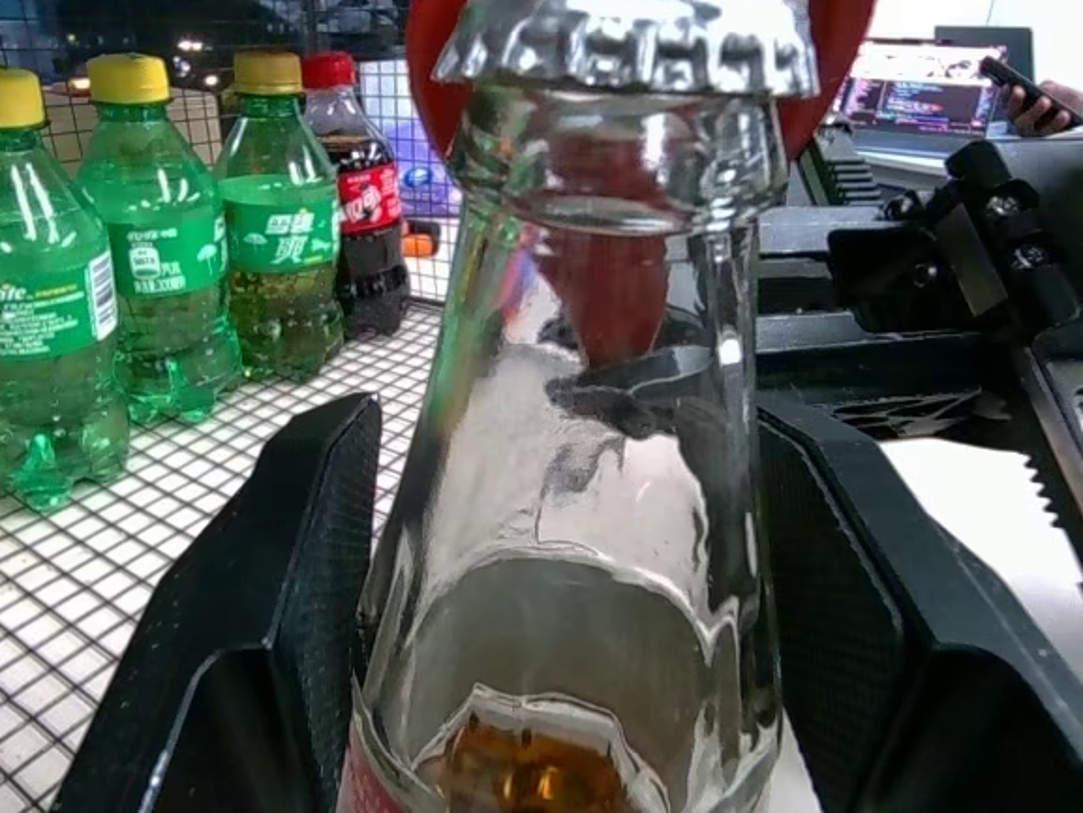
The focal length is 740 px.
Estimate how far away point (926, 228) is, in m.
0.13
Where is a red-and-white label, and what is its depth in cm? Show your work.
Pixel: (372, 188)
Opposite edges: (366, 169), (371, 229)
Size in pixels = sqrt((371 - 366)^2 + (229 - 169)^2) = 60 px
True size: about 3.3 cm
Distance from the camera = focal length * true size / size in pixels = 740 * 3.3 / 60 = 40.7 cm
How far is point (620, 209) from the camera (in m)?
0.07
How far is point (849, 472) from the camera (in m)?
0.07
